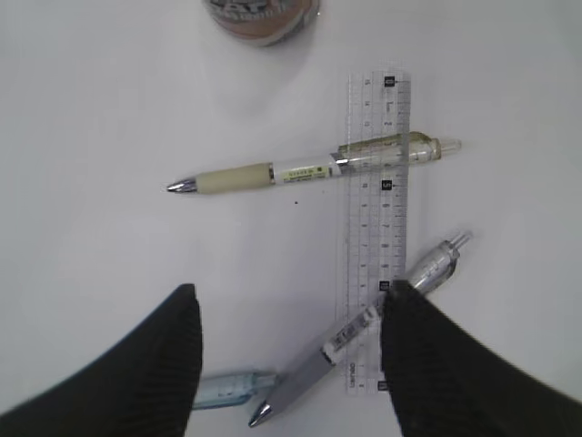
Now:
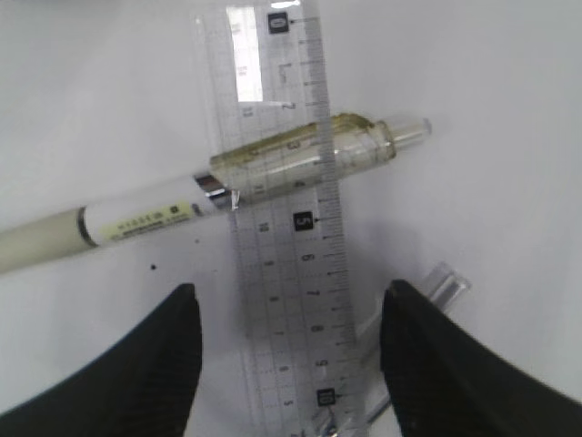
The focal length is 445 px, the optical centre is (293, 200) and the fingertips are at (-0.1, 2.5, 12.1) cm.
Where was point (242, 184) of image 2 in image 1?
[356, 161]
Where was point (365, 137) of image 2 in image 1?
[426, 145]
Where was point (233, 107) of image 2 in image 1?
[359, 121]
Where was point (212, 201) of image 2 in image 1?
[339, 167]
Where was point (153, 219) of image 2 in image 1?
[307, 173]
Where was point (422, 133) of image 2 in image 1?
[456, 147]
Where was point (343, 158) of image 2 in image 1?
[412, 155]
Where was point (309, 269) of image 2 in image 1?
[386, 212]
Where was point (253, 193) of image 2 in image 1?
[361, 166]
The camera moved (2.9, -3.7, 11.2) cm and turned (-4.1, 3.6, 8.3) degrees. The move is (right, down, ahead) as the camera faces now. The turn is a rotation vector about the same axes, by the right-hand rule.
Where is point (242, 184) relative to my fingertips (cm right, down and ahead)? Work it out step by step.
Match in image 1: (356, 161)
Lens distortion: small
With the camera's turn undone = (356, 161) rotated by (4.1, -3.6, -8.3) degrees = (320, 122)
Disparity in x = 320 - 242 = 78 px
Pixels from centre = 320 - 293 = 27 px
Depth = (focal length * move right - pixels from centre * move ahead) / disparity = (445 * 2.9 - 27 * 11.2) / 78 = (1290.5 - 302.4) / 78 = 988.1 / 78 = 12.7 cm
Right of the camera = (x - centre x) * depth / focal length = (242 - 293) * 12.7 / 445 = -1.5 cm
Down from the camera = (y - centre y) * depth / focal length = (184 - 200) * 12.7 / 445 = -0.5 cm
From the fingertips = (right, down, depth) - fingertips = (-1.5, -0.5, 12.7) - (-0.1, 2.5, 12.1) = (-1.4, -3.0, 0.6) cm
If I closed now, would that point be between the fingertips? no
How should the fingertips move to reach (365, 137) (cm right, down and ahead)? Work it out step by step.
Match in image 1: (426, 145)
Lens distortion: small
With the camera's turn undone = (426, 145) rotated by (4.1, -3.6, -8.3) degrees = (386, 97)
Disparity in y = 97 - 137 = -40 px
Pixels from centre = 97 - 200 = -103 px
Depth = (focal length * move down - pixels from centre * move ahead) / disparity = (445 * (-3.7) - (-103) * 11.2) / (-40) = (-1646.5 - (-1153.6)) / (-40) = -492.9 / (-40) = 12.3 cm
Right of the camera = (x - centre x) * depth / focal length = (365 - 293) * 12.3 / 445 = 2.0 cm
Down from the camera = (y - centre y) * depth / focal length = (137 - 200) * 12.3 / 445 = -1.7 cm
From the fingertips = (right, down, depth) - fingertips = (2.0, -1.7, 12.3) - (-0.1, 2.5, 12.1) = (2.1, -4.2, 0.2) cm
If I closed now, would that point be between the fingertips? no
